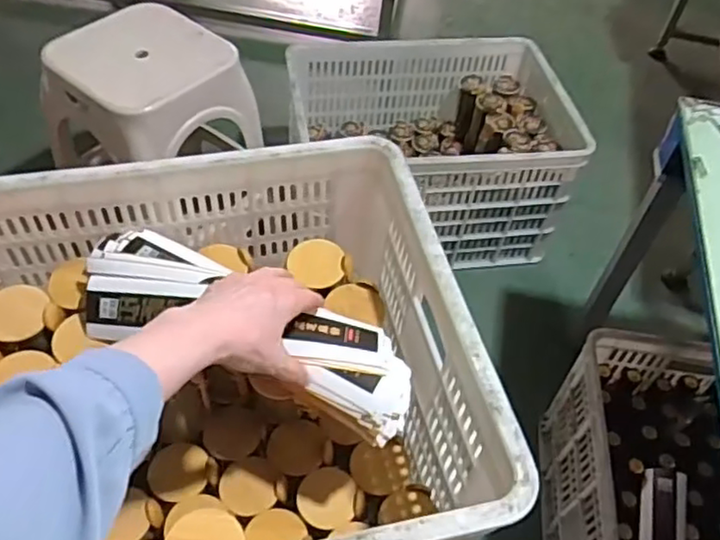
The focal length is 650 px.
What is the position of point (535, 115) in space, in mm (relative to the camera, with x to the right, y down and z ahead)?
(391, -344, 1460)

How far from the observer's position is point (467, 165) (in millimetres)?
1290

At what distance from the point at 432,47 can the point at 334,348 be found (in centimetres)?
111.1

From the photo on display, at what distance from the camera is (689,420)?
1.019 m

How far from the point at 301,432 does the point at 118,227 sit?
0.305 m

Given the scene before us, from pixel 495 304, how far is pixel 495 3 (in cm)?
119.4

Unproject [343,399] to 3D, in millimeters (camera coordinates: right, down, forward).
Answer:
(-15, 119, 601)

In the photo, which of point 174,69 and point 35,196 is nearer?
point 35,196

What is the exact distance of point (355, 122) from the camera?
5.181 ft

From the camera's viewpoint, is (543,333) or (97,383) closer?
(97,383)

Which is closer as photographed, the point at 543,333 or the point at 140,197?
the point at 140,197

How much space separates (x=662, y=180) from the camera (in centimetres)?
101.8

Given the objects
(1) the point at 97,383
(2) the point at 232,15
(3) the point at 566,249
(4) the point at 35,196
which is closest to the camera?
(1) the point at 97,383

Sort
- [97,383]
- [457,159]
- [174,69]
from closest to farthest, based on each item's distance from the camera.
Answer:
[97,383] < [174,69] < [457,159]

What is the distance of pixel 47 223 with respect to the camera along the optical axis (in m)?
0.685

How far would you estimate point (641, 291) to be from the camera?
5.146 feet

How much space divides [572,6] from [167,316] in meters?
2.126

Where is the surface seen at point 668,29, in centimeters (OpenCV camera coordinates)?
(93.4, -72.7, 199.3)

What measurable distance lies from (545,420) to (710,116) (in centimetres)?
61.2

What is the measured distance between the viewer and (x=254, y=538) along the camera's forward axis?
673 millimetres

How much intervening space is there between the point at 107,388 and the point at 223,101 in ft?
3.052

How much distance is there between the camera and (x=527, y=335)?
1.390m

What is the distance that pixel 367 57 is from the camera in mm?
1519
